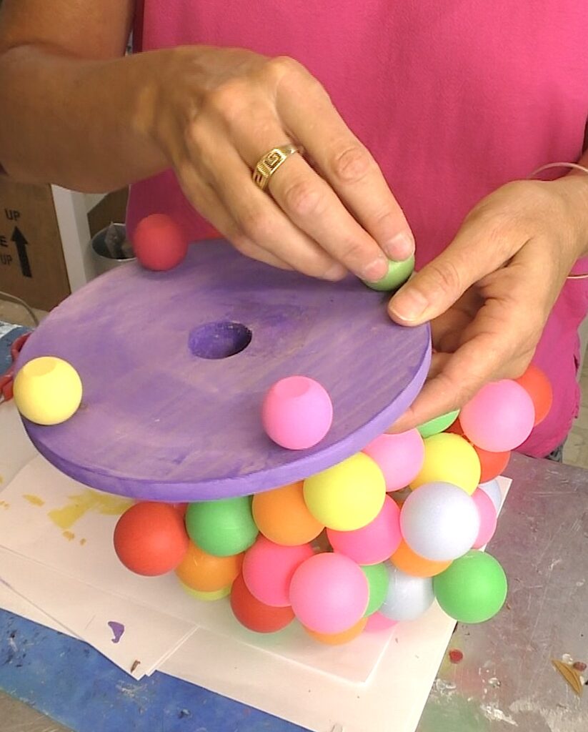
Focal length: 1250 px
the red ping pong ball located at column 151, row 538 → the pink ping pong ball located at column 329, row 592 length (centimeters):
10.3
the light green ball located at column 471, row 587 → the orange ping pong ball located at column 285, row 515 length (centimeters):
10.7
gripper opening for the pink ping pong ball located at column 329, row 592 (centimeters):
4.1
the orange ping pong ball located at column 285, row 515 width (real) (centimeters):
3.8
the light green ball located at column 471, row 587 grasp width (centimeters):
3.8
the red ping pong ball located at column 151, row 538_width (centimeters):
4.0
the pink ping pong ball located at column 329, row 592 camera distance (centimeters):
63.8
